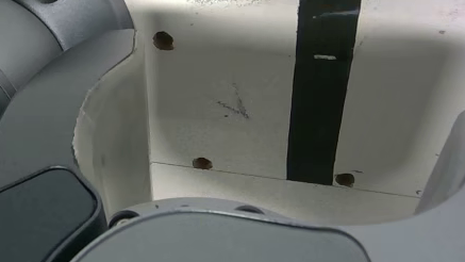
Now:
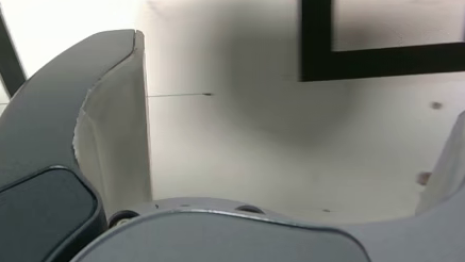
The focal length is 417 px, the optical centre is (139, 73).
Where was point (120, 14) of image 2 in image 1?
out of view
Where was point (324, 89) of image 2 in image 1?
out of view
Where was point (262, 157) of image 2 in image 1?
out of view
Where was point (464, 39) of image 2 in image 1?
out of view
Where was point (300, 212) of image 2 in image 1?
out of view
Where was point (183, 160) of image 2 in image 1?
out of view
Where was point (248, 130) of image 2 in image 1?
out of view
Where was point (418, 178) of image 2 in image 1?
out of view
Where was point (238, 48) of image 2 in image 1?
out of view
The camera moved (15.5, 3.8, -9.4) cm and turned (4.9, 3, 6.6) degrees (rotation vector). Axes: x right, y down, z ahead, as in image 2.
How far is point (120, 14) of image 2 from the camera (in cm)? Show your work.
In image 1: out of view, so can't triangulate
Estimated depth: about 23.8 cm
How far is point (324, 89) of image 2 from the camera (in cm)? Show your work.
In image 1: out of view, so can't triangulate
Estimated depth: about 23.8 cm
